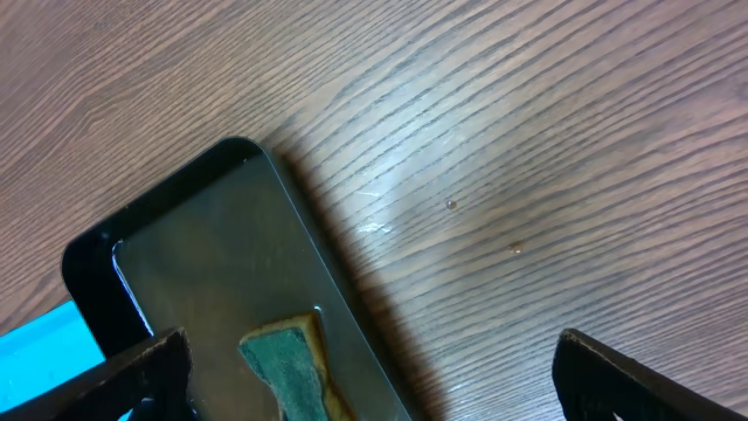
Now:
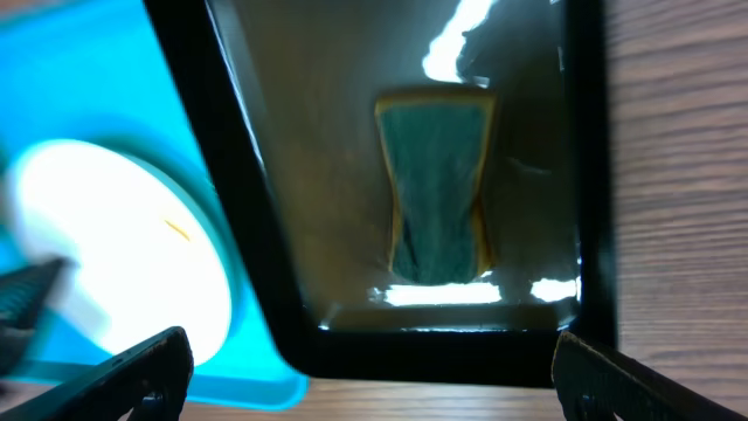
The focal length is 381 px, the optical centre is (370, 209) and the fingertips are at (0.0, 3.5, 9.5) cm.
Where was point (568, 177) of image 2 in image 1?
[371, 354]
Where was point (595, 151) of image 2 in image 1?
[376, 335]
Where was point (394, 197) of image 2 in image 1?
[274, 396]
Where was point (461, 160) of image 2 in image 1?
[299, 361]
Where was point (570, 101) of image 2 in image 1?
[351, 307]
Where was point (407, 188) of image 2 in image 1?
[275, 389]
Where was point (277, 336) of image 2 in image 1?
out of view
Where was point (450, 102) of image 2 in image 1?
[276, 331]
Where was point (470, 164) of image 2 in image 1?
[307, 362]
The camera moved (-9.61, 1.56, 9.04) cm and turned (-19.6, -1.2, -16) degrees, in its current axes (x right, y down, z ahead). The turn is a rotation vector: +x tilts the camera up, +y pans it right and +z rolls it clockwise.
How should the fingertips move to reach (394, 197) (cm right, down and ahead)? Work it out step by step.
Same point in image 1: (274, 396)
Lens distortion: small
Without the rotation = (274, 396) rotated by (19.6, 1.2, 16) degrees = (264, 225)
Shift in x = 264 − 394 = -130 px
Pixels from centre = 264 − 370 = -106 px
Depth = (focal length × move right − pixels from centre × move ahead) ÷ shift = (381 × (-9.61) − (-106) × 9.04) ÷ (-130) = (-3661.41 − (-958.24)) ÷ (-130) = -2703.17 ÷ (-130) = 20.8 cm
Right of the camera = (x − centre x) × depth ÷ focal length = (394 − 370) × 20.8 ÷ 381 = 1.3 cm
Down from the camera = (y − centre y) × depth ÷ focal length = (197 − 209) × 20.8 ÷ 381 = -0.7 cm
Offset = (right, down, depth) − fingertips = (1.3, -0.7, 20.8) − (0.0, 3.5, 9.5) = (1.3, -4.2, 11.3) cm
If I closed now, would that point be between the fingertips? no
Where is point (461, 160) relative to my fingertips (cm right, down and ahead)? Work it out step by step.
Same point in image 1: (299, 361)
Lens distortion: small
Without the rotation = (299, 361) rotated by (19.6, 1.2, 16) degrees = (292, 202)
Shift in x = 292 − 461 = -169 px
Pixels from centre = 292 − 370 = -78 px
Depth = (focal length × move right − pixels from centre × move ahead) ÷ shift = (381 × (-9.61) − (-78) × 9.04) ÷ (-169) = (-3661.41 − (-705.12)) ÷ (-169) = -2956.29 ÷ (-169) = 17.5 cm
Right of the camera = (x − centre x) × depth ÷ focal length = (461 − 370) × 17.5 ÷ 381 = 4.2 cm
Down from the camera = (y − centre y) × depth ÷ focal length = (160 − 209) × 17.5 ÷ 381 = -2.3 cm
Offset = (right, down, depth) − fingertips = (4.2, -2.3, 17.5) − (0.0, 3.5, 9.5) = (4.2, -5.8, 8.0) cm
If I closed now, would that point be between the fingertips? no
